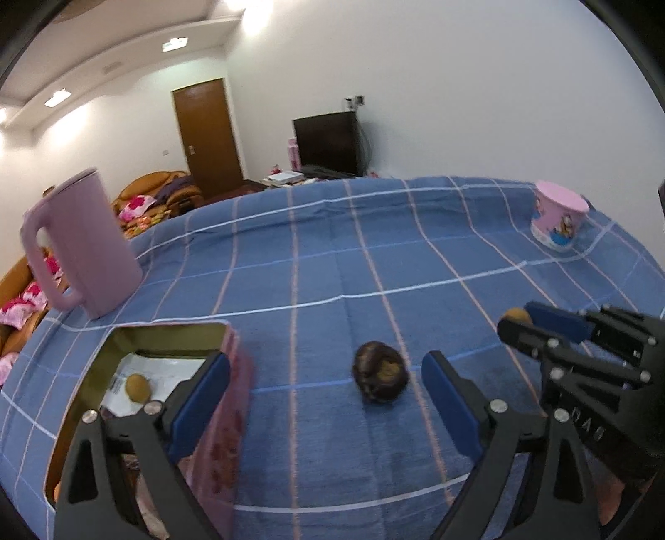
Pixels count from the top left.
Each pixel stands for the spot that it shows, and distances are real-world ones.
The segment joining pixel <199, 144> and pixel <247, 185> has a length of 1.15 m.
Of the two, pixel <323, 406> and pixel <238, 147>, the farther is pixel <238, 147>.
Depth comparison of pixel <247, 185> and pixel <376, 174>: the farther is pixel <247, 185>.
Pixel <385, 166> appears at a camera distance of 1.46 m.
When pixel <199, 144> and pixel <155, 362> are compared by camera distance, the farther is pixel <199, 144>.
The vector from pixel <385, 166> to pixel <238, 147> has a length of 3.32 m.
